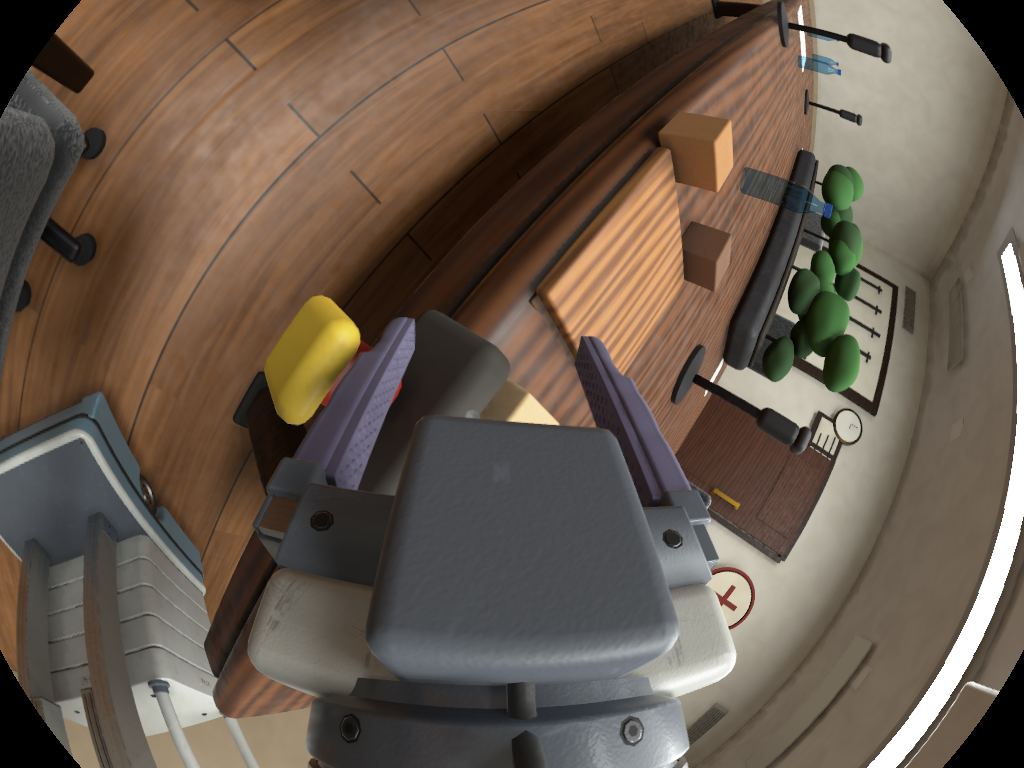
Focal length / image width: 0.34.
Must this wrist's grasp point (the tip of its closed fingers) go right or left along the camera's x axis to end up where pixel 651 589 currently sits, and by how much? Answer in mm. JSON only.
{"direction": "right", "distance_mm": 22}

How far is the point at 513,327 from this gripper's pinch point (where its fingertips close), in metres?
0.13

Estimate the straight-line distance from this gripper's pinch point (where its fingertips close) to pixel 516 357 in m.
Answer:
0.15

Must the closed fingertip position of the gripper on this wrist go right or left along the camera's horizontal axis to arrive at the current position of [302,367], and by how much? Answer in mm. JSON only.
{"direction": "left", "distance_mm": 71}

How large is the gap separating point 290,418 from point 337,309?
1.91 inches

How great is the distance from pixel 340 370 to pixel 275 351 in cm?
4.2

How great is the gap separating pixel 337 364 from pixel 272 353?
4.5 centimetres

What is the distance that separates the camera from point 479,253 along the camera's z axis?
1.126 feet

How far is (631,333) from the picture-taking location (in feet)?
1.40

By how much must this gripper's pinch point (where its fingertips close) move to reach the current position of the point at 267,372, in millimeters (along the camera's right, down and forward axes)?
(-102, 15, -39)

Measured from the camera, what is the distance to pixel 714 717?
207.0cm

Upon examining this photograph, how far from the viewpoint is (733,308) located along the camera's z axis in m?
1.04

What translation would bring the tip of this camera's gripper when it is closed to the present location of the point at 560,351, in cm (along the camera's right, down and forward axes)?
(5.8, -1.3, 19.3)

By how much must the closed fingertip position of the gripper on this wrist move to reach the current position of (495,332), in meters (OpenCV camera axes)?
(-0.007, -0.023, 0.122)

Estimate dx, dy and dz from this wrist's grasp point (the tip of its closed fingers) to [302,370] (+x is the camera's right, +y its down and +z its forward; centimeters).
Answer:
(-7.1, 1.6, -5.3)

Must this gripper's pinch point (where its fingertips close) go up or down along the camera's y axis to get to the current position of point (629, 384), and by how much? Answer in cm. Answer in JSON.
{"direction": "down", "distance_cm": 2.1}

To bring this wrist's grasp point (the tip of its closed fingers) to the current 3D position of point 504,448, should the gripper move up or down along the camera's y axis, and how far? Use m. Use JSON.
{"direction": "down", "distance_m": 0.029}

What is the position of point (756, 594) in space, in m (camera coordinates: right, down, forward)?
(2.647, 2.279, 2.617)

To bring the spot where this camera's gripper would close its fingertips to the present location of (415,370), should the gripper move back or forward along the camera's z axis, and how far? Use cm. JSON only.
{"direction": "forward", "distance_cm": 2.5}

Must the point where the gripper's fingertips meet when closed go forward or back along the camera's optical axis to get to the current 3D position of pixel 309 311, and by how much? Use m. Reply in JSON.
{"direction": "back", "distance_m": 0.038}
